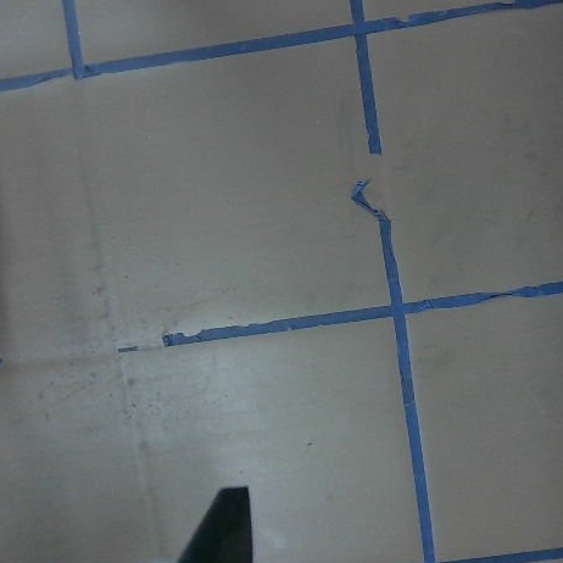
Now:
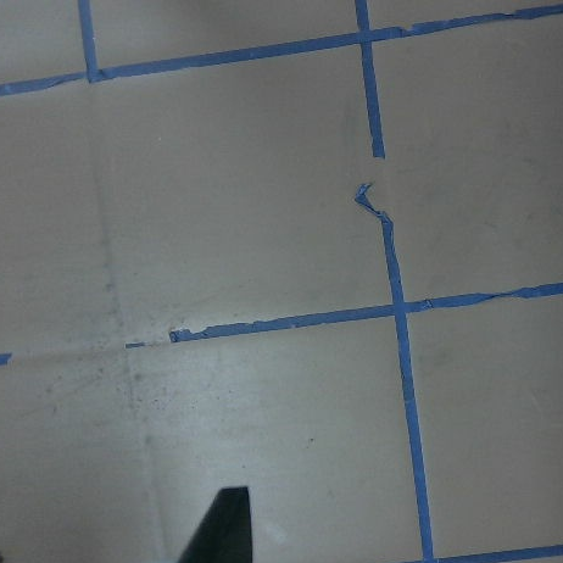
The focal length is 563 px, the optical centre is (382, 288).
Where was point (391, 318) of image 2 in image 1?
[390, 319]
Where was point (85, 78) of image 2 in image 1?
[71, 75]
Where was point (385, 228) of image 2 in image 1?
[383, 227]
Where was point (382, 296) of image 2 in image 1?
[380, 297]
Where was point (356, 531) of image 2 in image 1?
[356, 536]
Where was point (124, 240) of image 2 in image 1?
[115, 242]
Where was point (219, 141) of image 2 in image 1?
[211, 139]
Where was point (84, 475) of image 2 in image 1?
[79, 482]
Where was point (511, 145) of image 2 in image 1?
[511, 140]
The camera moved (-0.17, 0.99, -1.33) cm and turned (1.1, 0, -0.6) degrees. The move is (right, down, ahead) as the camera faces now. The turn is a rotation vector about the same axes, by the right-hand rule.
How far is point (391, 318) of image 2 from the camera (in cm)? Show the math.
Match in image 1: (390, 319)
Lens distortion: small
Corrected for the turn = (390, 319) rotated by (-1.1, 0, 0.6) degrees = (390, 330)
Shift in y = 330 - 318 = 12 px
Pixels from centre = 330 - 288 = 42 px
Depth = (focal length × move down - pixels from centre × move ahead) / shift = (563 × 0.99 - 42 × (-1.33)) / 12 = (557.37 - (-55.86)) / 12 = 613.23 / 12 = 51.1 cm
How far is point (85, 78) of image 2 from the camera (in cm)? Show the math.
Match in image 1: (71, 75)
Lens distortion: small
Corrected for the turn = (71, 75) rotated by (-1.1, 0, 0.6) degrees = (75, 84)
Shift in x = 75 - 85 = -10 px
Pixels from centre = 75 - 382 = -307 px
Depth = (focal length × move right - pixels from centre × move ahead) / shift = (563 × (-0.17) - (-307) × (-1.33)) / (-10) = (-95.71 - 408.31) / (-10) = -504.02 / (-10) = 50.4 cm
